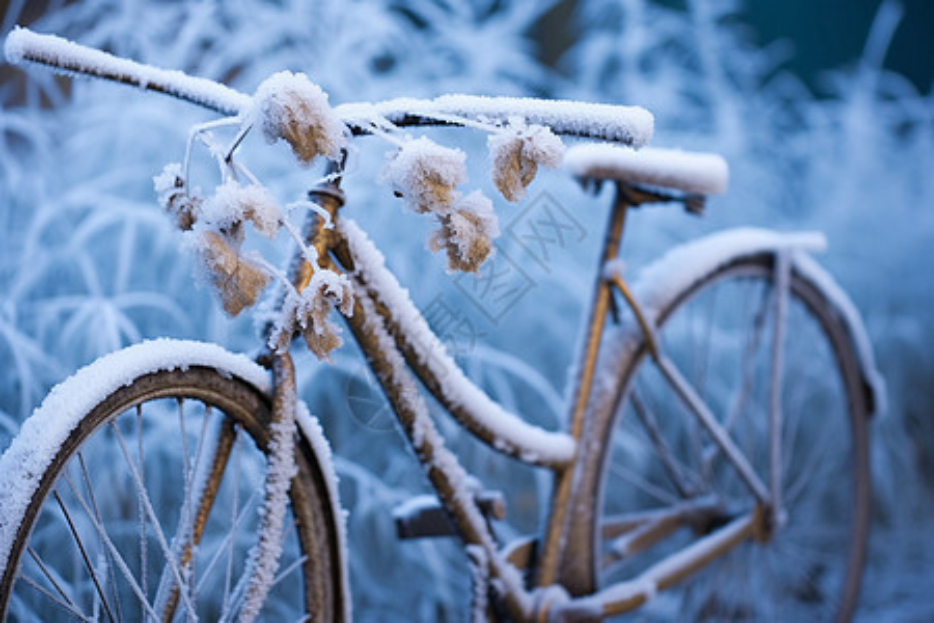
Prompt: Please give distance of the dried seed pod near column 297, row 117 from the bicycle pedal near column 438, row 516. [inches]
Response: Roughly 21.3 inches.

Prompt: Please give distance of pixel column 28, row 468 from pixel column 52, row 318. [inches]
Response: Roughly 17.8 inches.

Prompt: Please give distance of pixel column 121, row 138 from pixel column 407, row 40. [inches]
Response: Roughly 16.8 inches.

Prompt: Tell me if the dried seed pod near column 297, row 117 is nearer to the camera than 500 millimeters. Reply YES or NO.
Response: NO

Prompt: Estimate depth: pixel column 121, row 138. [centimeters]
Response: Roughly 161.6 centimeters from the viewpoint.

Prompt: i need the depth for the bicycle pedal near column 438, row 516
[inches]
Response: Roughly 57.8 inches.

